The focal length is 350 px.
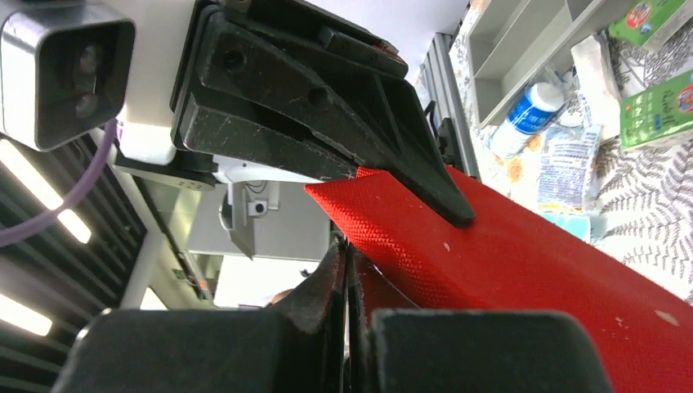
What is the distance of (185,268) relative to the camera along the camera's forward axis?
4152mm

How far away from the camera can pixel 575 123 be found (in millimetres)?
300

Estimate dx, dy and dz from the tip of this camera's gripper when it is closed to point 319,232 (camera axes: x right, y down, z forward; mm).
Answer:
(-217, 217, 2432)

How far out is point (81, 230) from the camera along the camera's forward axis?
307.5 centimetres

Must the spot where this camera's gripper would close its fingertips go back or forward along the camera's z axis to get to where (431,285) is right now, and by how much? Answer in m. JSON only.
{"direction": "back", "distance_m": 0.047}

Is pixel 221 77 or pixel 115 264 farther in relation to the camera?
pixel 115 264

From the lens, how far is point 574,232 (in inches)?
10.94

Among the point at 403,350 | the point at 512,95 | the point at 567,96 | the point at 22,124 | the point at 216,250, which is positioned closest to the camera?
the point at 403,350

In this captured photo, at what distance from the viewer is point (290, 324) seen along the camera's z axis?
3.6cm

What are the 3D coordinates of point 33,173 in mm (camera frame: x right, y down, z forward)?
(-2293, -198, 2535)

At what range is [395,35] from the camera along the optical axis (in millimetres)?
667

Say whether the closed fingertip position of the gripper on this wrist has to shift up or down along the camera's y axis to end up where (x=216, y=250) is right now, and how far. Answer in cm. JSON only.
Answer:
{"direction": "down", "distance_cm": 32.0}

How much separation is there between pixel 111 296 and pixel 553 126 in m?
4.368

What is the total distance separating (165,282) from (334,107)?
459.0 cm

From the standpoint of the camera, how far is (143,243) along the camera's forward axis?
4.020 metres

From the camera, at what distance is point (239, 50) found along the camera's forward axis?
0.119 meters

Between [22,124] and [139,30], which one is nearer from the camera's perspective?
[22,124]

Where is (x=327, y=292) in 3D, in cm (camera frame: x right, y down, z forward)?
(-0.6, 2.2, 8.6)

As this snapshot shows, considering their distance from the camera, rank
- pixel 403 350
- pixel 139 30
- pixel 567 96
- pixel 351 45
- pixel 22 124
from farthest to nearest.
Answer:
1. pixel 567 96
2. pixel 351 45
3. pixel 139 30
4. pixel 22 124
5. pixel 403 350

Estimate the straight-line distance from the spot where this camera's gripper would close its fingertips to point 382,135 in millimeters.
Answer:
50

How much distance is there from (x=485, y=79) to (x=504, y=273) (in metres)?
0.358

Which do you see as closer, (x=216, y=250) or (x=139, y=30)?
(x=139, y=30)

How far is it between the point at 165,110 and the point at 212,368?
148mm

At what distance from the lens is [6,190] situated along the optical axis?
235.9 cm

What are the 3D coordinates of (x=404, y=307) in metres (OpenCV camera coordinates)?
(0.013, 0.025, 0.084)

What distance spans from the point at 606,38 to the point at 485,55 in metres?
0.175

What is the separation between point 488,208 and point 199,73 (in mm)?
129
